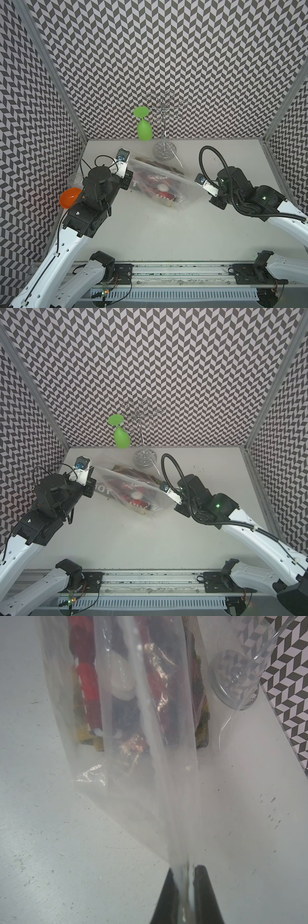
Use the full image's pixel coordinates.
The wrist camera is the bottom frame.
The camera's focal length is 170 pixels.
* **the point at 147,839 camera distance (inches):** 11.2
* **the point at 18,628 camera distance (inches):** 12.3
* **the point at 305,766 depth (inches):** 18.3
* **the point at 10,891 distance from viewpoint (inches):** 9.5
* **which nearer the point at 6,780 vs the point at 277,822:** point at 6,780
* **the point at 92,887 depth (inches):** 10.6
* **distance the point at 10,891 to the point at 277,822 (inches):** 21.2
